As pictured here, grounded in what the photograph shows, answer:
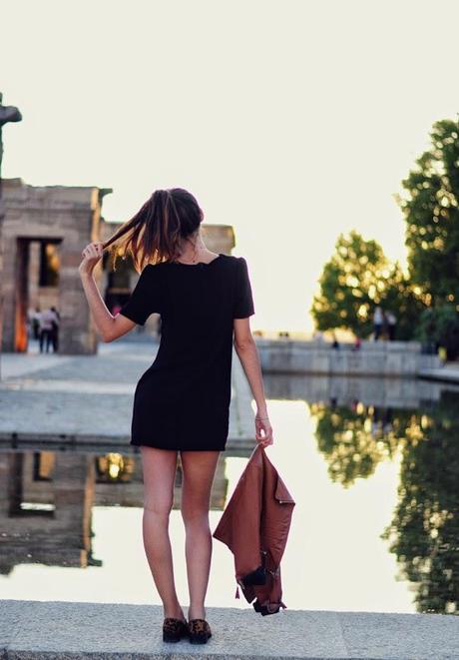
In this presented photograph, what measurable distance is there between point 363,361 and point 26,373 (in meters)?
33.9

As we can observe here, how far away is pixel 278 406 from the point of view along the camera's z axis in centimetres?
2708

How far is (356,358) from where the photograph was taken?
58656 mm

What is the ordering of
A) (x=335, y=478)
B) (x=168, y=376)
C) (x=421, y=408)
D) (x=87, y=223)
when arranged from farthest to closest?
1. (x=87, y=223)
2. (x=421, y=408)
3. (x=335, y=478)
4. (x=168, y=376)

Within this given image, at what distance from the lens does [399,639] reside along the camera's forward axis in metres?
5.59

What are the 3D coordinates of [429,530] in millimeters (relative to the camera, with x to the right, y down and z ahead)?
(1474, 1477, 9805)

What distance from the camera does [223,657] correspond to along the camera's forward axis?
5258 mm

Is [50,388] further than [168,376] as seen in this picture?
Yes

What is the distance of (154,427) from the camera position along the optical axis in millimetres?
5414

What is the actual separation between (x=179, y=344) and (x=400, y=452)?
1153 cm

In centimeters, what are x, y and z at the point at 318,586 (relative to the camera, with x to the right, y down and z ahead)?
(51, 146, 760)

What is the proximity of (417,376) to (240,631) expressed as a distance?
171ft

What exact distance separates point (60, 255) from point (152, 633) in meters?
36.0

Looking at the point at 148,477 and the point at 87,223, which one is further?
the point at 87,223

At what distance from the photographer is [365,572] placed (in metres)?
8.06

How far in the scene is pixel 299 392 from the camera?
3569 centimetres

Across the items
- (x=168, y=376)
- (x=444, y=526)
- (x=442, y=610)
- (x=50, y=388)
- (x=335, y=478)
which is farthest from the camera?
(x=50, y=388)

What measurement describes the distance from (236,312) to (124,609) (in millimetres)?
1462

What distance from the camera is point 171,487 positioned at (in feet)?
18.1

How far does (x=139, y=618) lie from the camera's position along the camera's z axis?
5824mm

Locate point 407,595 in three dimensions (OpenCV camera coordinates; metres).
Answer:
(0.98, 1.46, 7.32)

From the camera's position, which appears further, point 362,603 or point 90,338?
point 90,338

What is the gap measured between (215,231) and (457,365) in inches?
643
